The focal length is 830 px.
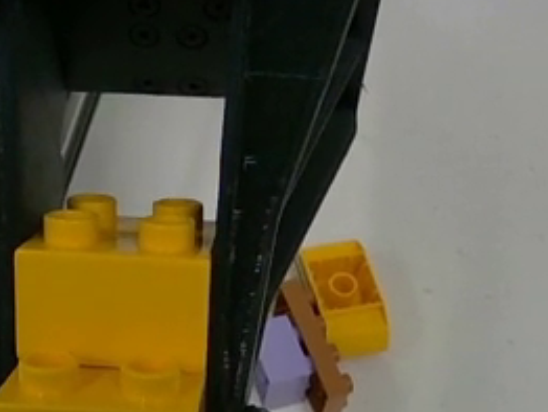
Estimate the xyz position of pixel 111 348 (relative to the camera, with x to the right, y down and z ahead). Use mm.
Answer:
(-27, 23, 133)

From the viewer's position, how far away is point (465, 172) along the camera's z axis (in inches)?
19.17

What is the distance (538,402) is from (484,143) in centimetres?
16.2

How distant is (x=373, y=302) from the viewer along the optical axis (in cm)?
41.0

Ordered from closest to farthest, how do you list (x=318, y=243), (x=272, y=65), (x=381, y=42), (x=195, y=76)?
(x=272, y=65) → (x=195, y=76) → (x=318, y=243) → (x=381, y=42)

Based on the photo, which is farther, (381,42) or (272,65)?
(381,42)

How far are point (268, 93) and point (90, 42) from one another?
0.198ft

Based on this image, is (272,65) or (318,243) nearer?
(272,65)

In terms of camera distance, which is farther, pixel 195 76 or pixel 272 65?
pixel 195 76

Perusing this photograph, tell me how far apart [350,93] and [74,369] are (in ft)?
0.285

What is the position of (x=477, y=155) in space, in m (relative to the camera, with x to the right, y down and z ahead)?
(0.113, -0.027, 0.495)

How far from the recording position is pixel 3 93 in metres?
0.131

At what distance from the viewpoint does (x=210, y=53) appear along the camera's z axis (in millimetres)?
179

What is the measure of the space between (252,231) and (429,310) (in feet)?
1.012

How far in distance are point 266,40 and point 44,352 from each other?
0.061 meters

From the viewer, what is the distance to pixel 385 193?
0.473 metres

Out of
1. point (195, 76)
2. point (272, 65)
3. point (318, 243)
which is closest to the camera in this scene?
point (272, 65)

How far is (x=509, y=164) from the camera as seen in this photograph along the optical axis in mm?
494

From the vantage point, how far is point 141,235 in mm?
136

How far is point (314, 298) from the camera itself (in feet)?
1.326

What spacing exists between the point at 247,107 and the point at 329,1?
1.9 cm

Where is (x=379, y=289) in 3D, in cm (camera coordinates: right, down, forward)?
(5.0, 4.1, 40.7)

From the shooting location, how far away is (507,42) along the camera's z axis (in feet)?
1.823
